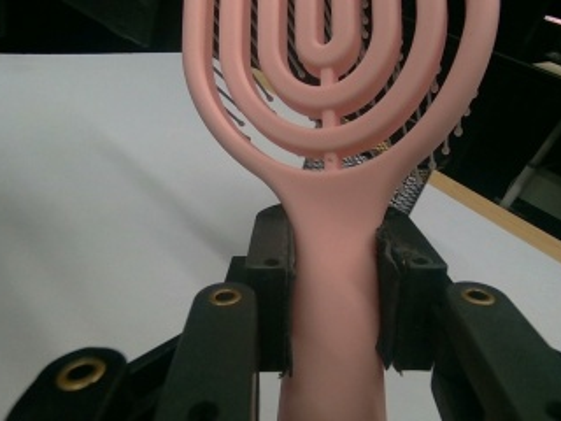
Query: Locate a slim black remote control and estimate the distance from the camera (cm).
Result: not in view
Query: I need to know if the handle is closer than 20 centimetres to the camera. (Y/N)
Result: Y
